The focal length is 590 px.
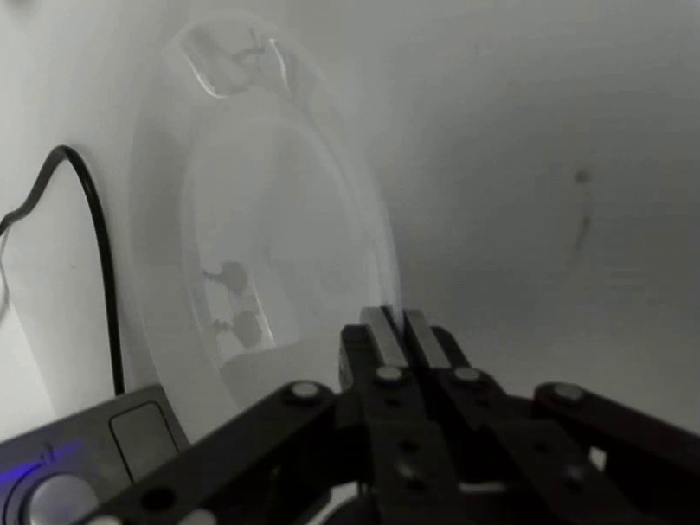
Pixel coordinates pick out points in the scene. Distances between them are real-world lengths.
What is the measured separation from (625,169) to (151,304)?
240mm

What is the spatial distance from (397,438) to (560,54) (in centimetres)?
9.9

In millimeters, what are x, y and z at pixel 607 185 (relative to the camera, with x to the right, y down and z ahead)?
(59, -18, 146)

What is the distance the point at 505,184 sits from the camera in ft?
0.533

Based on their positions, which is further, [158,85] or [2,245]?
[2,245]

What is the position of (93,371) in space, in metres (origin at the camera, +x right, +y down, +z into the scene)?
(-0.193, 0.082, 0.426)

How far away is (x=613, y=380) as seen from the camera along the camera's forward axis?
15.6 cm

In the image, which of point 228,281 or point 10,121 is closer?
point 228,281

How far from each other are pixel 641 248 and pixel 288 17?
0.130m

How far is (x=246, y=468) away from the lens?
3.78 inches

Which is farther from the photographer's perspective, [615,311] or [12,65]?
[12,65]

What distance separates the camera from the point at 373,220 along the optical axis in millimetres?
188

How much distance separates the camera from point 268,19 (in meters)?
0.207

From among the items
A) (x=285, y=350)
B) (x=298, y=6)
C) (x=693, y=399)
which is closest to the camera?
(x=693, y=399)

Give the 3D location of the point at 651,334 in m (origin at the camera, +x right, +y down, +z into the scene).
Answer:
(0.069, 0.017, 0.148)

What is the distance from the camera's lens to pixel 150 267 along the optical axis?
11.96 inches

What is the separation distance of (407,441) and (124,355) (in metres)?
0.318

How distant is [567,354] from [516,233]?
0.111ft

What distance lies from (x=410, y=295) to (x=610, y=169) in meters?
0.071

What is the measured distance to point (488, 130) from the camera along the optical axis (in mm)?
162

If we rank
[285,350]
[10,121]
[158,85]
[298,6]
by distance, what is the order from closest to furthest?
[298,6]
[285,350]
[158,85]
[10,121]

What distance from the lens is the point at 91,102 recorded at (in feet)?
1.053

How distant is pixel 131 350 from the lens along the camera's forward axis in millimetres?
362
